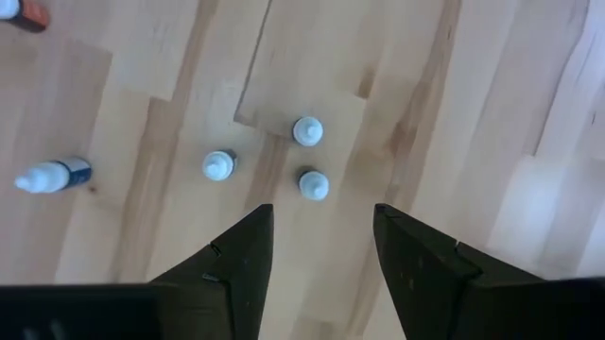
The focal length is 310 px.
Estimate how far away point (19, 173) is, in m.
0.20
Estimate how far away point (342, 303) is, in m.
0.24
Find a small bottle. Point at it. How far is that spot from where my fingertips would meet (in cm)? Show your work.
Where the fingertips would meet: at (330, 221), depth ≈ 10.9 cm
Small bottle: at (55, 175), depth ≈ 17.6 cm
Ahead = object depth − fingertip depth = 17.6 − 10.9 = 6.7 cm
Right of the fingertips ≈ -15.2 cm
Down from the fingertips ≈ -1.5 cm
Total distance = √(ahead² + right² + down²) = √(6.7² + (-15.2)² + (-1.5)²) = 16.7 cm
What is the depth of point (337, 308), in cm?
23.9
